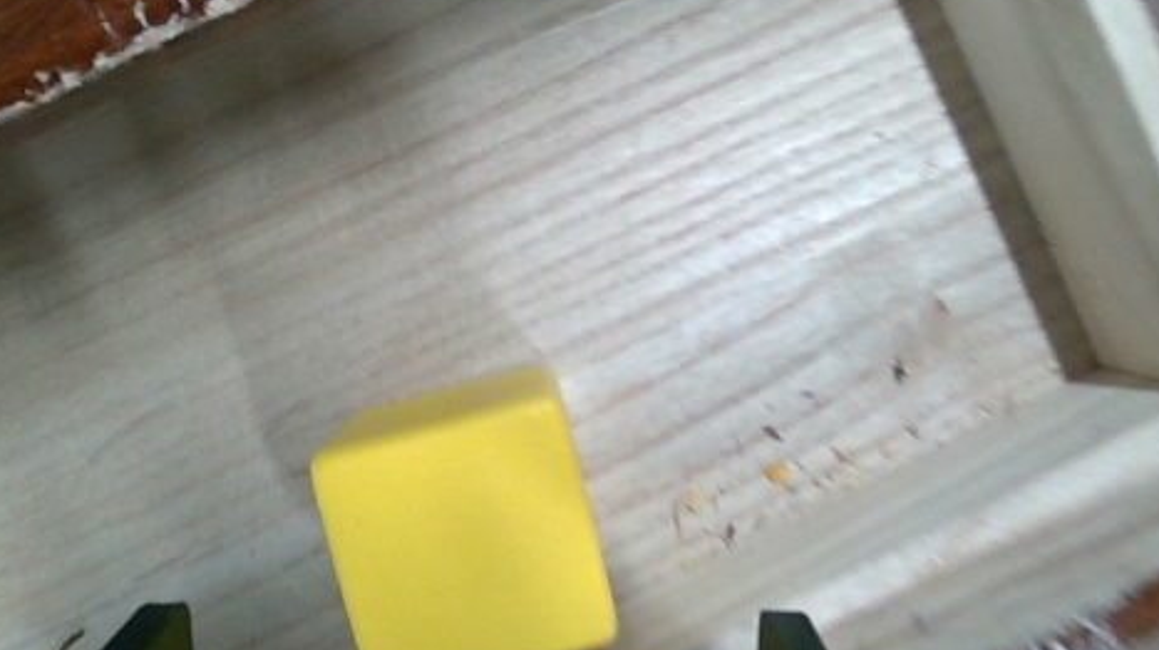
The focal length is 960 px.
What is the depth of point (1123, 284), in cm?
20.7
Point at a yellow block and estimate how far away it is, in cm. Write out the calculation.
Location: (455, 509)
Edge pixels: (337, 567), (587, 501)
Apparent size = sqrt((587 - 337)^2 + (567 - 501)^2) = 259 px
Physical size ≈ 4.8 cm
Distance from the camera = focal length * physical size / apparent size = 960 * 4.8 / 259 = 17.8 cm
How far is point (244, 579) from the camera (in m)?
0.228
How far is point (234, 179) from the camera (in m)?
0.224
